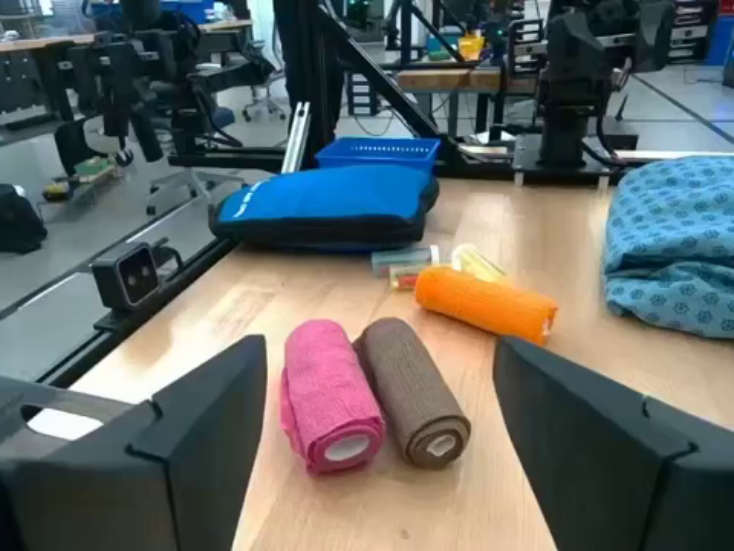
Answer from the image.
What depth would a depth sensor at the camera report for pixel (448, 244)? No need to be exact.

0.54 m

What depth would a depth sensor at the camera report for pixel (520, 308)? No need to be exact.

0.36 m

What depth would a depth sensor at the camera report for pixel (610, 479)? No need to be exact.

0.07 m

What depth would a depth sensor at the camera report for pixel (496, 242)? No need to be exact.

0.54 m

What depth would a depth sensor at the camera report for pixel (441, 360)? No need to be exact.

0.36 m

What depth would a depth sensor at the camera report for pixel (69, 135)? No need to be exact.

3.33 m

